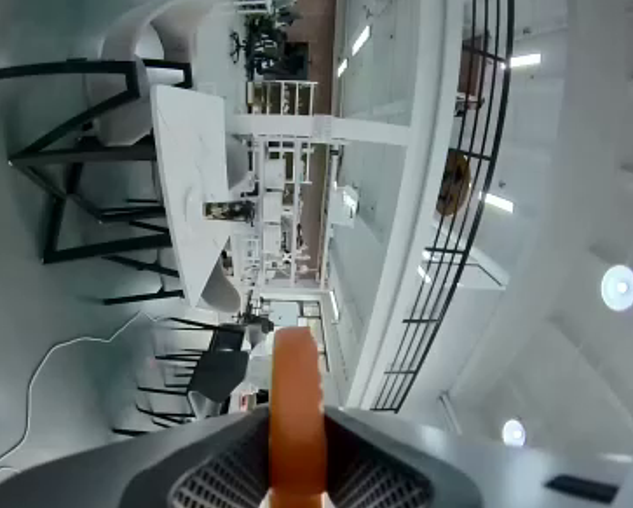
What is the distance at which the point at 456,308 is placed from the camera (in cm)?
422.7

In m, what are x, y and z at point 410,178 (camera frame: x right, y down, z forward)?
(1.096, -0.876, 2.980)

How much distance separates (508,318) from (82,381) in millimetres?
5776

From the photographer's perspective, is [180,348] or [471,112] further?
[471,112]

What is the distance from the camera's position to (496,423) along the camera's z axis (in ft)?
14.558

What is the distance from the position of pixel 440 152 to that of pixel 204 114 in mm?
2696

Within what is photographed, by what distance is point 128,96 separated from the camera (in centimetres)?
58.2

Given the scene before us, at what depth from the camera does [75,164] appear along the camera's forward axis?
3.027 ft

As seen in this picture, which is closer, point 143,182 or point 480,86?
point 143,182

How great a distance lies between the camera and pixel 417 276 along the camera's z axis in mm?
3677

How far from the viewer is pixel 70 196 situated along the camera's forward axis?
35.42 inches

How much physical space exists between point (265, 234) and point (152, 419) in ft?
7.572

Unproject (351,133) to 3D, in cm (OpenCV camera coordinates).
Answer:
(38.6, -129.9, 274.1)

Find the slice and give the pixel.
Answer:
[293, 381]

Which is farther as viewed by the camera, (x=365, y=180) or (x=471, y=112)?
(x=365, y=180)

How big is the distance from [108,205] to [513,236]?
19.475 ft

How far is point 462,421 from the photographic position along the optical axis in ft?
15.806

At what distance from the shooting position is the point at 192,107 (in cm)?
73.7
